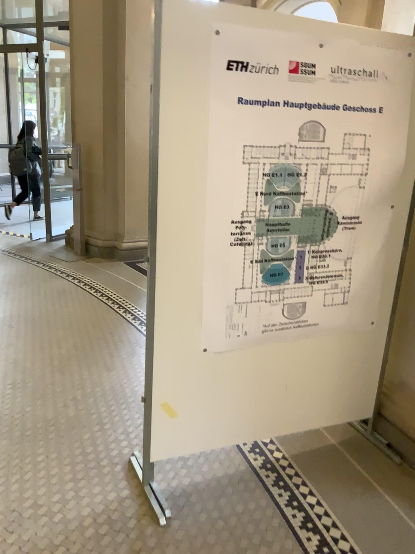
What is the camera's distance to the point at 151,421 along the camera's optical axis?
6.39ft

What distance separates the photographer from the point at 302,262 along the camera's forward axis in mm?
1986

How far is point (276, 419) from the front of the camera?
2.21 meters

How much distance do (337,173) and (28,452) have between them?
192cm

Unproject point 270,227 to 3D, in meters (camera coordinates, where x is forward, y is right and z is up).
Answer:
(1.88, 0.25, 0.20)

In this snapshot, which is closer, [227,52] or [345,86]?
[227,52]

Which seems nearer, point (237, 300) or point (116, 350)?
point (237, 300)

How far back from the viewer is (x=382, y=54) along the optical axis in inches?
73.1

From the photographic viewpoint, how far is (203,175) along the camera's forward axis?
1721 millimetres

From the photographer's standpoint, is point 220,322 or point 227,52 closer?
point 227,52

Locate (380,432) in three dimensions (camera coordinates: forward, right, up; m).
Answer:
(2.44, 0.91, -0.83)

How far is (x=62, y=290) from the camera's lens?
4.48m

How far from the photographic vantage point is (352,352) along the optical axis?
7.41ft

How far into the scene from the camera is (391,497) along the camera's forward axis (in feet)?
6.77

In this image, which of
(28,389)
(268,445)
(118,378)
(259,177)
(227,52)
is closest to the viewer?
(227,52)

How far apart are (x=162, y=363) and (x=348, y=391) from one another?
102cm

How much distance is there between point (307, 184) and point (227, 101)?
18.6 inches

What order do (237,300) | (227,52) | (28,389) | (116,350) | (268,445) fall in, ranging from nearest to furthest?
(227,52), (237,300), (268,445), (28,389), (116,350)

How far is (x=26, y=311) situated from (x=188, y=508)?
2.55 m

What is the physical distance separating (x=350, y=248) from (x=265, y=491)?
1.15m

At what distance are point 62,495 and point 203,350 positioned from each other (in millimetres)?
865

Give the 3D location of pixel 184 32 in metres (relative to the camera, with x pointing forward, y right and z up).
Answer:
(1.54, -0.08, 0.82)

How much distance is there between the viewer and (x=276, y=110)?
1744mm
